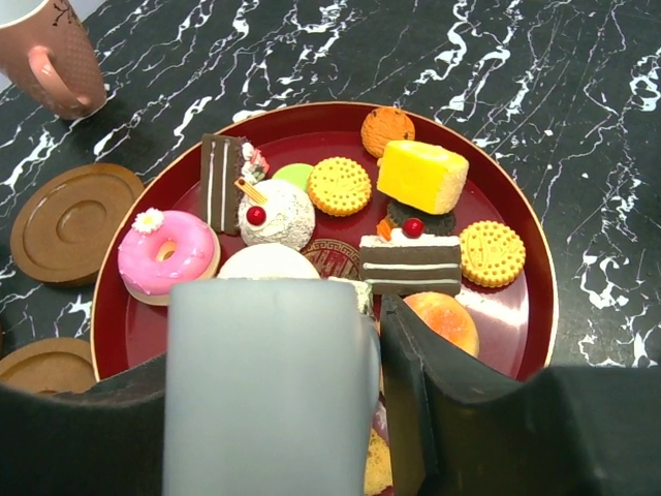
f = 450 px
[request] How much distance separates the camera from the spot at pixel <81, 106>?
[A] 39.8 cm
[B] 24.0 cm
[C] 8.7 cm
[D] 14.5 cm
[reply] [A]
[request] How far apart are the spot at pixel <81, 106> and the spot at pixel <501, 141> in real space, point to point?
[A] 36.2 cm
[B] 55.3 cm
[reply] [A]
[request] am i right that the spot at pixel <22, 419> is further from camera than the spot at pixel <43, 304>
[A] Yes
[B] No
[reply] [B]
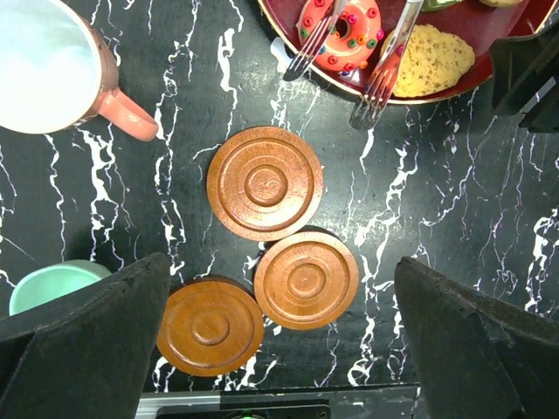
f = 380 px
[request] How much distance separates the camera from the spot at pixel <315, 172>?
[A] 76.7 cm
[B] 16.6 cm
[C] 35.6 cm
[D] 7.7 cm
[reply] [C]
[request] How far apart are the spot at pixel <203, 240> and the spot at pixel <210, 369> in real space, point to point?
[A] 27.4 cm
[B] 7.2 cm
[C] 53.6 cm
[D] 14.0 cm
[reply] [D]
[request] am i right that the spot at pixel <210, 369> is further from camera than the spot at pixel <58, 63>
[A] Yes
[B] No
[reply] [A]
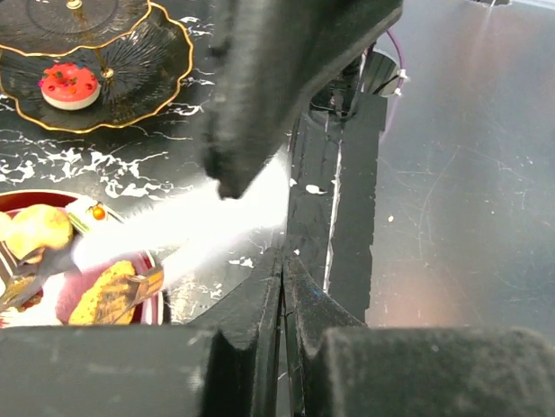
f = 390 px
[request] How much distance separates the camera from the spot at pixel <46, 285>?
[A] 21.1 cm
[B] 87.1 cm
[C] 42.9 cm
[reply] [C]
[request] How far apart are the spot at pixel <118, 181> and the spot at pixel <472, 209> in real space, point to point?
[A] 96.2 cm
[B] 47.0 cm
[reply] [B]
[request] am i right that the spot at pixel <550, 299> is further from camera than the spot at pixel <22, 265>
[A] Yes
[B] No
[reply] [A]
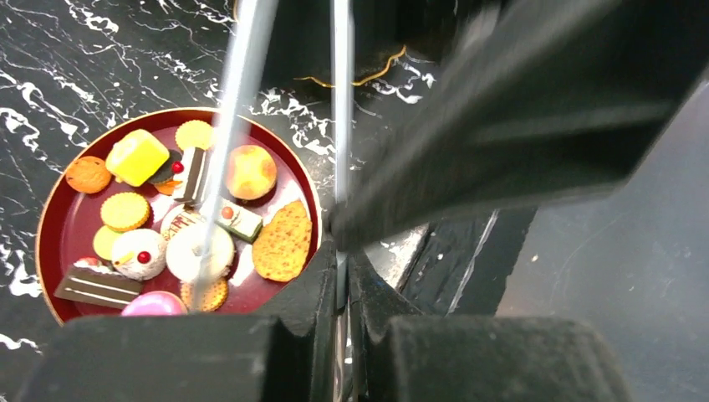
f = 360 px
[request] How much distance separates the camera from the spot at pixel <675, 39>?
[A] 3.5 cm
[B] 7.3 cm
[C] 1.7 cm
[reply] [B]
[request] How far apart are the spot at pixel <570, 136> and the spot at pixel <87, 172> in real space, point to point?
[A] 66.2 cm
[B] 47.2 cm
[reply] [B]
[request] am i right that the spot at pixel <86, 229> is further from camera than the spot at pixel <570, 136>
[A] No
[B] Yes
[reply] [B]
